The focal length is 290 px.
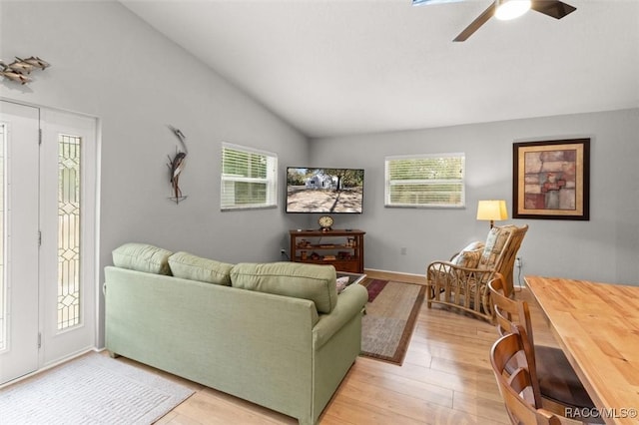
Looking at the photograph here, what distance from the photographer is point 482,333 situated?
2.84 metres

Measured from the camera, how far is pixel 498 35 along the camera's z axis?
8.60ft

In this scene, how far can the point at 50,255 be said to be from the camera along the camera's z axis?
226cm

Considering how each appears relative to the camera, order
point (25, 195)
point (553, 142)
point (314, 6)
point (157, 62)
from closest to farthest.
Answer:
point (25, 195), point (314, 6), point (157, 62), point (553, 142)

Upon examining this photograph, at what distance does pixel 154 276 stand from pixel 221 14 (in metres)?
2.41

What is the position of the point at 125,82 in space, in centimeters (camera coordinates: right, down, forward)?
(-180, -121, 268)

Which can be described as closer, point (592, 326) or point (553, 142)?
point (592, 326)

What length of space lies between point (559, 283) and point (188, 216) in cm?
341

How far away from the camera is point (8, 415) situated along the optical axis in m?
1.73

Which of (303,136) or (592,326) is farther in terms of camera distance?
(303,136)

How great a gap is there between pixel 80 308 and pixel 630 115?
664cm

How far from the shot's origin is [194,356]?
1937 mm

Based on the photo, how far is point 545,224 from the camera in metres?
4.23

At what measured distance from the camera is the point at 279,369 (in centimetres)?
167

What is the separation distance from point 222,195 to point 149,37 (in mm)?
1854

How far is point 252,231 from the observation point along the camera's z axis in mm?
4402

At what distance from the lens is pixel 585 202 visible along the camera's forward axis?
3998 millimetres

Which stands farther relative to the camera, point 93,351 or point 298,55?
point 298,55

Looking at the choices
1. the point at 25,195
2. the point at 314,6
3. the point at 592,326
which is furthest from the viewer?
the point at 314,6

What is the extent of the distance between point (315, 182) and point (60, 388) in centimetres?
386

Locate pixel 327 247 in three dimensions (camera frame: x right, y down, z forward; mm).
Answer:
(145, 605, 4922)

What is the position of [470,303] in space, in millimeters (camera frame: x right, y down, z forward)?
(1757, 1061, 3350)

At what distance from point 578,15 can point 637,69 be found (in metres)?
1.40
